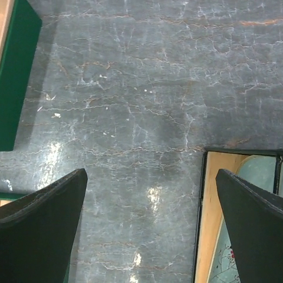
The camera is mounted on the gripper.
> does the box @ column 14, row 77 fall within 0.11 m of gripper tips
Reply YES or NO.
NO
